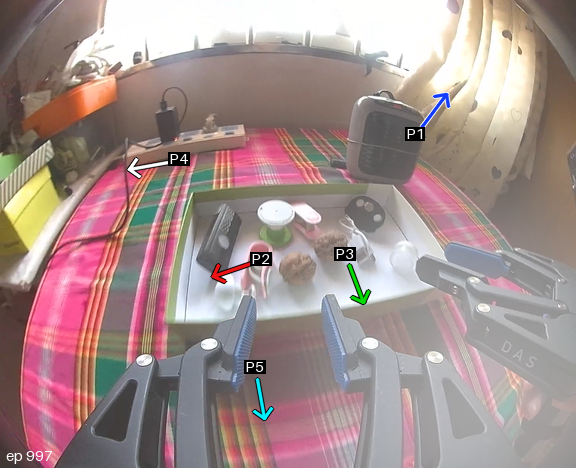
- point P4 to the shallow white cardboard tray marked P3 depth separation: 19.7 cm
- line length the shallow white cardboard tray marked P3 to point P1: 58.7 cm
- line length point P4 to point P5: 45.1 cm
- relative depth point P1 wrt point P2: 16.9 cm
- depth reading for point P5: 11.4 cm
